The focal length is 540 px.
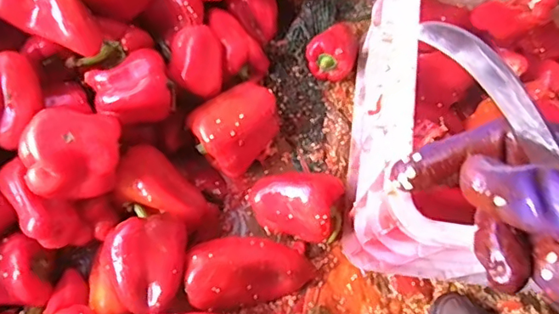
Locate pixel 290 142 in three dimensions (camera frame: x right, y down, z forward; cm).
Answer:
(1.5, -2.0, 73.1)

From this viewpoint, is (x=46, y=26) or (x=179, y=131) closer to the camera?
(x=46, y=26)

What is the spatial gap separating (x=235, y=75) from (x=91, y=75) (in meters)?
0.181

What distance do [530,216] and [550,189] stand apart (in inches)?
0.53

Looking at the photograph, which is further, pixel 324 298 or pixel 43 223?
pixel 324 298

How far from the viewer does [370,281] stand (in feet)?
2.241

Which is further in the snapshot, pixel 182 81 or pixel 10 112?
pixel 182 81

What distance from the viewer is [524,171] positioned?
0.213m

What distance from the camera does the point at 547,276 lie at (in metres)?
0.245

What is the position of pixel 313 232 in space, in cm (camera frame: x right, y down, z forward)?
(4.0, 9.0, 64.3)

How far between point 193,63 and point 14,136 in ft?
0.713

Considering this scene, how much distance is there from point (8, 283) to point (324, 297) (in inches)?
14.49

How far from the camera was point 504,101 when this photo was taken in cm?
22.4

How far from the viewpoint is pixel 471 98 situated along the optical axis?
67.5 centimetres

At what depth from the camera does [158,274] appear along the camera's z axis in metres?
0.598

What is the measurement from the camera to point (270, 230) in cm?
68.1

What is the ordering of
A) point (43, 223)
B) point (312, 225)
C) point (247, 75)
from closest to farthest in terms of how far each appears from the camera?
point (43, 223) → point (312, 225) → point (247, 75)

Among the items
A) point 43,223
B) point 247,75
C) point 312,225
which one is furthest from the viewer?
point 247,75

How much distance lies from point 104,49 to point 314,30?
28.6 centimetres

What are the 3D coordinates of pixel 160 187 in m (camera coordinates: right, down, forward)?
(-0.141, 0.036, 0.638)

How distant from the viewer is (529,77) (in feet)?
2.151

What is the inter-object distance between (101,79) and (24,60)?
0.278 feet

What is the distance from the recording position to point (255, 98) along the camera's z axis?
2.211ft
